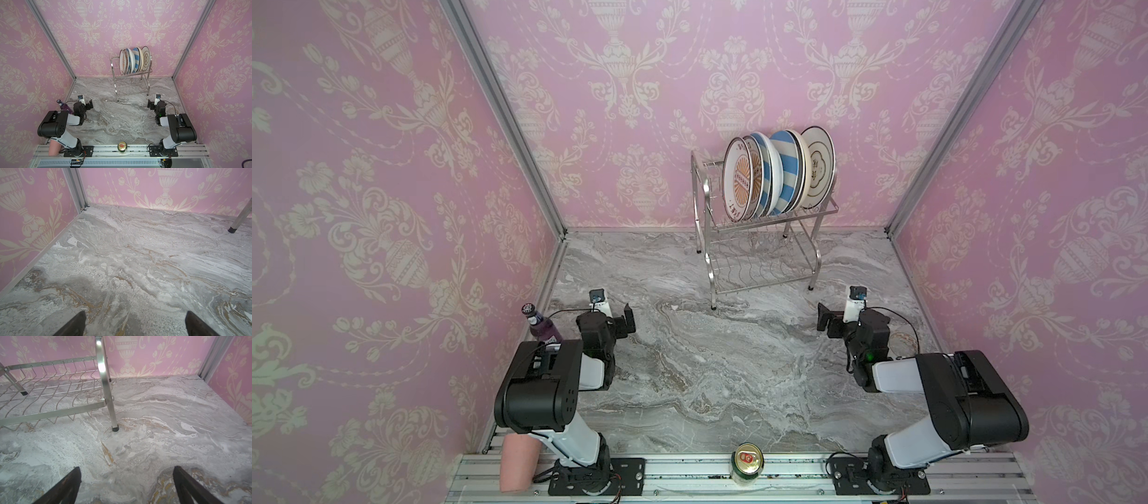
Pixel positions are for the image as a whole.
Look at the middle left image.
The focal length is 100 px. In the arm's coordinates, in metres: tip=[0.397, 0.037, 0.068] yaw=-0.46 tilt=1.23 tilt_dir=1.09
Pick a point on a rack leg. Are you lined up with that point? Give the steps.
Rack leg: at (242, 215)
Spot straight below the gripper: (132, 331)
Offset right in the image: about 0.272 m
Offset up in the image: about 0.216 m
Image right, in the arm's axes = (cos(yaw), sin(yaw)) = (cos(-0.46), sin(-0.46)) = (0.896, -0.444)
Image up, in the arm's axes = (-sin(yaw), cos(yaw)) = (0.444, 0.896)
Move = offset right * image right + offset up * image up = 0.272 * (0.896, -0.444) + 0.216 * (0.444, 0.896) = (0.340, 0.073) m
New position = tip + move = (0.397, 0.037) + (0.340, 0.073) = (0.737, 0.110) m
Distance to move = sqrt(0.340^2 + 0.073^2) = 0.348 m
Lined up (within 0.02 m)? 0.348 >= 0.02, so no
